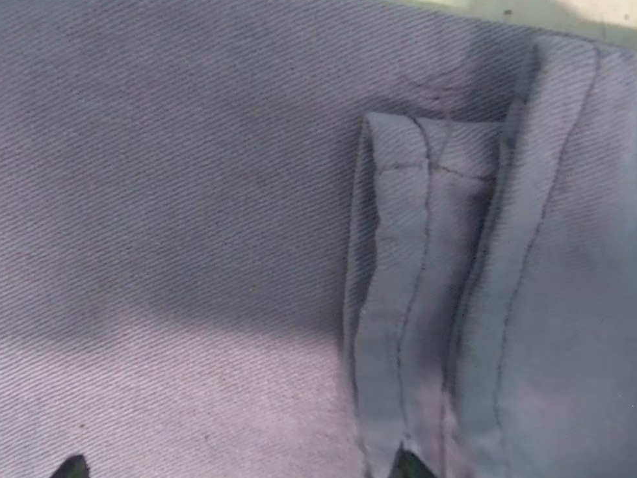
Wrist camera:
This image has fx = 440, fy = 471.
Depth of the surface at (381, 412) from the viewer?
Approx. 13 centimetres.
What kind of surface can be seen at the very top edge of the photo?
A pale, yellowish-green surface shows along the top edge.
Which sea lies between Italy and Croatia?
The Adriatic Sea lies between Italy and Croatia.
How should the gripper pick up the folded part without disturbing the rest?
Pinch the folded edge gently and lift it slowly so the layers underneath don't drag or bunch up.
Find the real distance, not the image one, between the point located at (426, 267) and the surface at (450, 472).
Approx. 6 centimetres.
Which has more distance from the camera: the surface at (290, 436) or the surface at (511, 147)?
The surface at (290, 436).
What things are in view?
Grey-blue stitched fabric, a pale surface, dark gripper tips
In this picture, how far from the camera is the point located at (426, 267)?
Approx. 12 centimetres.
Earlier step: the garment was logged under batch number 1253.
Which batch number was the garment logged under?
Batch number 1253
